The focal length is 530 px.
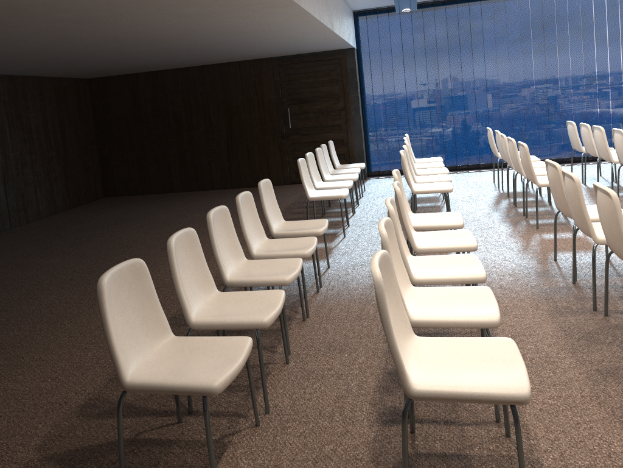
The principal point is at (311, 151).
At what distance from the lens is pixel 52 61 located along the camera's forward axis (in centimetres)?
748

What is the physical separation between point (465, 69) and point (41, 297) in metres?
7.68

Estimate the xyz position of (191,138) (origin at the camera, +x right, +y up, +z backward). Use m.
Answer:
(-2.37, 0.26, -10.57)

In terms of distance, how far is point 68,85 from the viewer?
401 inches

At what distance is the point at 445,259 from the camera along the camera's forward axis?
338 centimetres

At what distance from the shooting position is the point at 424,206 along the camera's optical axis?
23.6 feet

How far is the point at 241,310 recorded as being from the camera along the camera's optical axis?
2894mm

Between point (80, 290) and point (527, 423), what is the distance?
13.3 ft

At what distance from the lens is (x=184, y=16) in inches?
199

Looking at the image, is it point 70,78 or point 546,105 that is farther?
point 70,78

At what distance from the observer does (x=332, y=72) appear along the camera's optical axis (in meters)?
9.95

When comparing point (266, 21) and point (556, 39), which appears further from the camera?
point (556, 39)

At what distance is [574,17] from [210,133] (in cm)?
694

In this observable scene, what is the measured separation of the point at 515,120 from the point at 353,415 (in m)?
8.05

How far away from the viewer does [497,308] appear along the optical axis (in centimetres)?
257

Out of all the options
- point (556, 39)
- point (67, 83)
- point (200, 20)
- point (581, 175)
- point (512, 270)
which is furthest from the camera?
point (67, 83)

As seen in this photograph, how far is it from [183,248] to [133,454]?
1.01 metres

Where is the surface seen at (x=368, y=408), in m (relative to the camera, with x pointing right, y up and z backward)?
(0.28, -1.27, -2.65)

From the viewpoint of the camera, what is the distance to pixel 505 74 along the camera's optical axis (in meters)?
9.59

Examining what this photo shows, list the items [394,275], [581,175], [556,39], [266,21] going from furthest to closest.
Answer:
[556,39]
[581,175]
[266,21]
[394,275]

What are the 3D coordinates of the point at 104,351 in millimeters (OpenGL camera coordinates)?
(-1404, -1352, -3613)

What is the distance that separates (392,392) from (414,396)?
36.6 inches

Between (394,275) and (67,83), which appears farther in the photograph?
(67,83)
